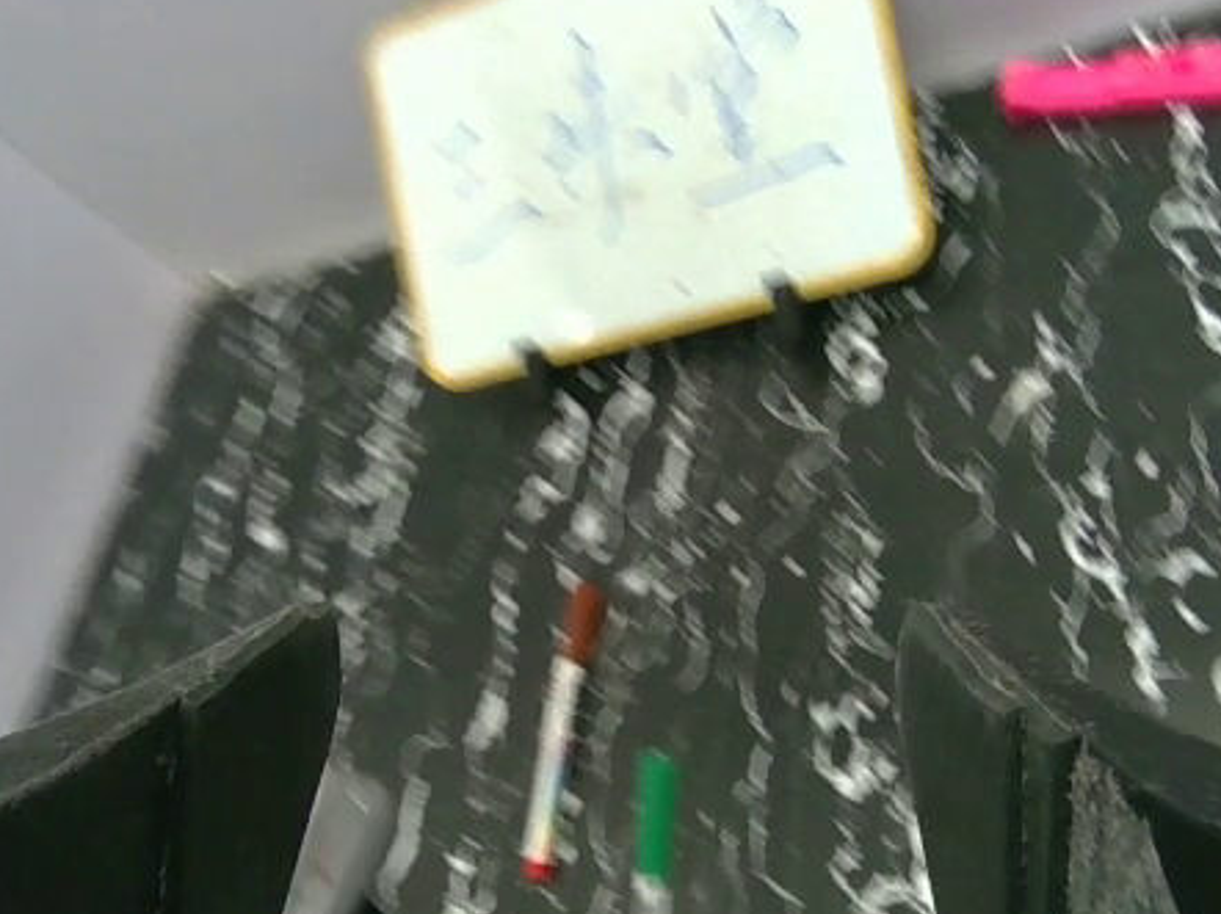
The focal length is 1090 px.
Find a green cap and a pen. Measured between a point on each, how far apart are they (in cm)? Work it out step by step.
Green cap: pixel (658, 774), depth: about 48.1 cm
Pen: pixel (584, 614), depth: about 53.4 cm
Gap in the image plane: about 7.5 cm
Depth gap = 53.4 - 48.1 = 5.3 cm
Total distance = sqrt(gap in the image plane^2 + depth gap^2) = sqrt(7.5^2 + 5.3^2) = 9.2 cm
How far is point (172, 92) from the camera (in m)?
0.711
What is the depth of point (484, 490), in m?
0.621
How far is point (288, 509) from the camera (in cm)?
69.9
